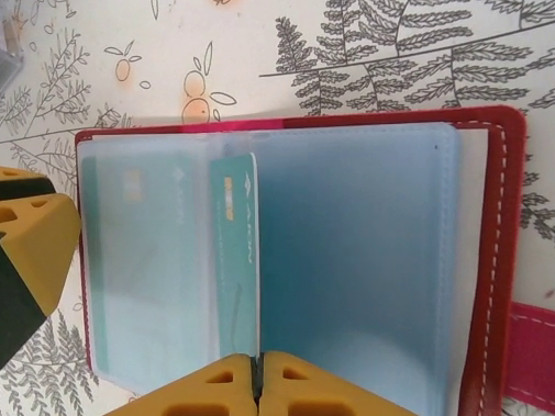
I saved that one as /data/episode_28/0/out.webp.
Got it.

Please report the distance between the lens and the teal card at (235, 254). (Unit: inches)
Roughly 4.7 inches

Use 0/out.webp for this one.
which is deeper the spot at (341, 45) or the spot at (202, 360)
The spot at (202, 360)

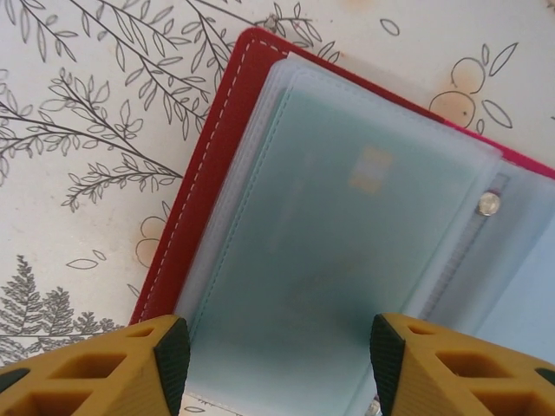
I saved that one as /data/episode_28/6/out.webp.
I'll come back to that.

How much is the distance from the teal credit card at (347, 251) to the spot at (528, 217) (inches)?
Roughly 2.1 inches

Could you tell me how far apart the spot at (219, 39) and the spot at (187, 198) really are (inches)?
Roughly 1.7 inches

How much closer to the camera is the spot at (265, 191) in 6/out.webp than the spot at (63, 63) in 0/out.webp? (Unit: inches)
3.9 inches

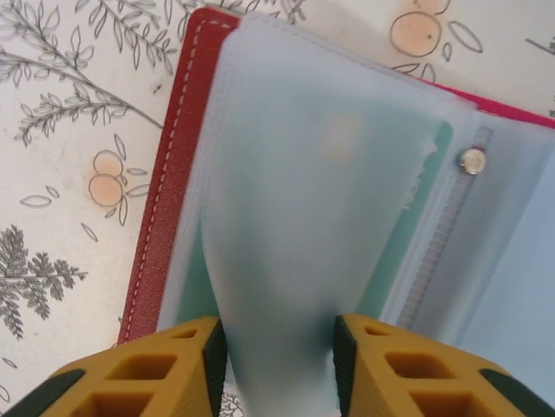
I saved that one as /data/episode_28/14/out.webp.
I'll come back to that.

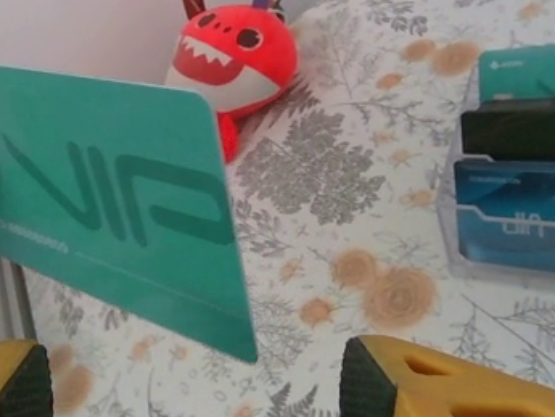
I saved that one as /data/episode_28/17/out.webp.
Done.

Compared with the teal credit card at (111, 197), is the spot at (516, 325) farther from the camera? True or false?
True

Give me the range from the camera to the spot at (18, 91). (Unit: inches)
Roughly 4.4 inches

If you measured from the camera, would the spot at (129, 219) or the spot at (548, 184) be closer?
The spot at (129, 219)

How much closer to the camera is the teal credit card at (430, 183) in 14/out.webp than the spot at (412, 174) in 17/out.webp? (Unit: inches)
15.1 inches

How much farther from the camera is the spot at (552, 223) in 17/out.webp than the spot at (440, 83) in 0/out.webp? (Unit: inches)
9.7 inches

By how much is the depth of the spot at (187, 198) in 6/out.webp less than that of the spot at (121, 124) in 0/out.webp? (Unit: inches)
2.7 inches

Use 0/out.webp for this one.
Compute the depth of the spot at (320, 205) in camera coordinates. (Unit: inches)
Roughly 4.5 inches

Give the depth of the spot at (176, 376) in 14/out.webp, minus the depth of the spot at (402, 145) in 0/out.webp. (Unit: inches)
-1.6 inches

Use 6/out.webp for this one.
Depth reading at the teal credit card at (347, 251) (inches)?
Roughly 3.5 inches

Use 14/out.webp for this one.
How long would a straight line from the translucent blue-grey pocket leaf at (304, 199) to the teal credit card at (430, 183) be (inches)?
Roughly 1.3 inches

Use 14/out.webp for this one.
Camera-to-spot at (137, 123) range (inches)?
Roughly 3.8 inches

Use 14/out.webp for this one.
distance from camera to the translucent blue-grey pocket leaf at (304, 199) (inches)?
Roughly 3.3 inches

